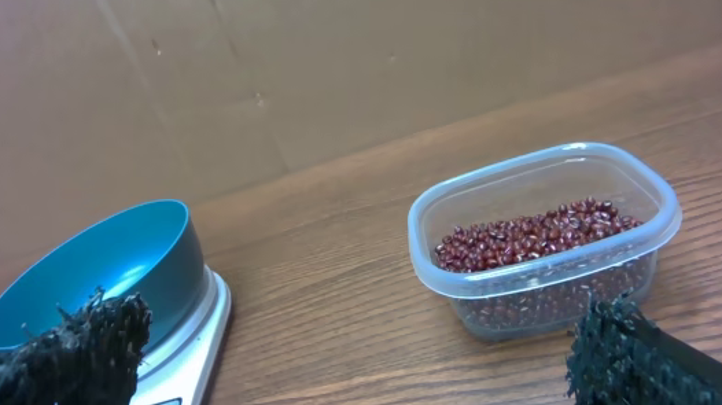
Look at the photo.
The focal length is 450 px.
Where should a robot be, right or left of the bowl located at [526, 298], to push it away from the side edge of the picture it's nearest? -> right
Which side of the bowl located at [526, 298] do I nudge, right or left, so it ends up closer to the middle of the image? -> right
